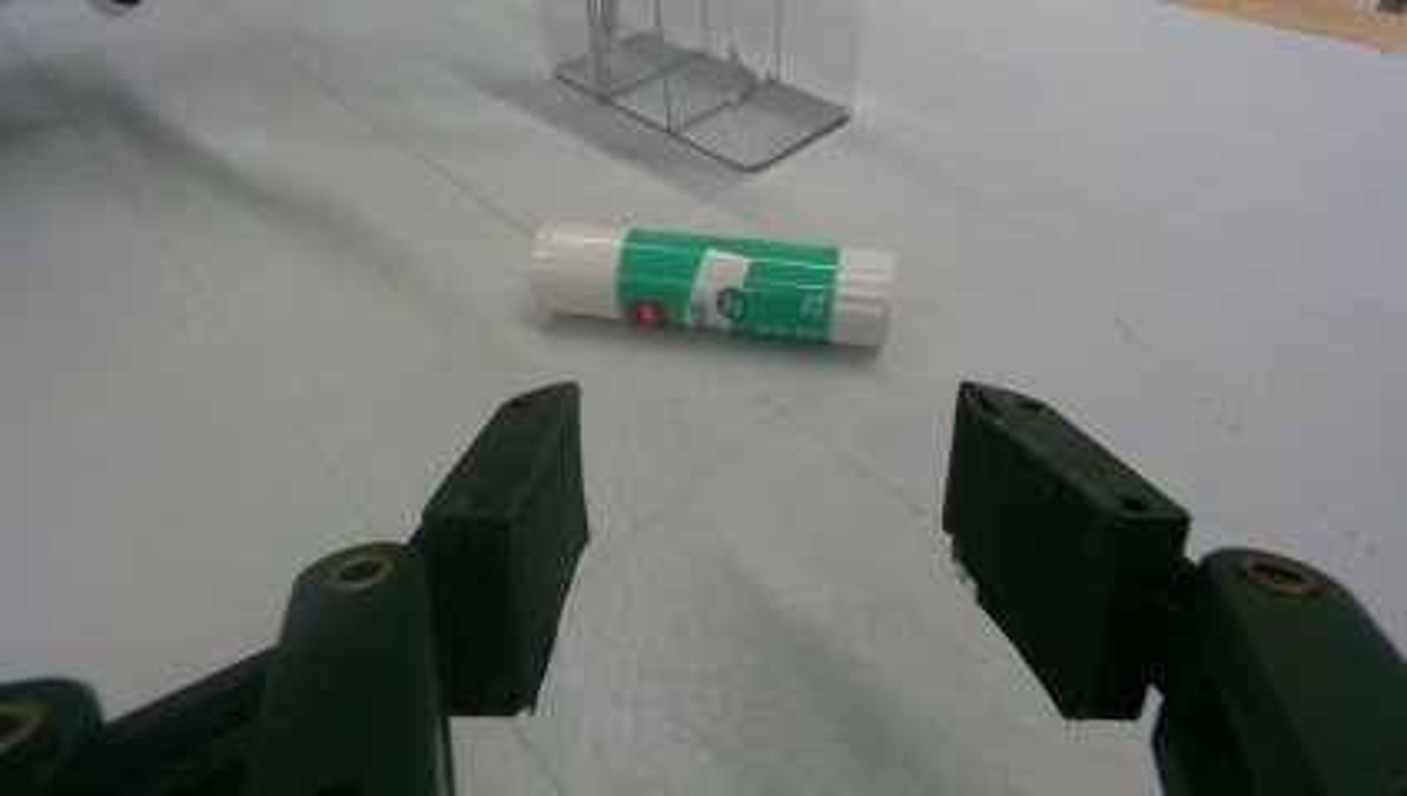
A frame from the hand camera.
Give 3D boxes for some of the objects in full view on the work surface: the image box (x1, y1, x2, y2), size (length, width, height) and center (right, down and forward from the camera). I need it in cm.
1. green white glue stick: [531, 226, 896, 348]; [9.4, 1.8, 2.6]; [0.1, -2.7, 19.4] cm

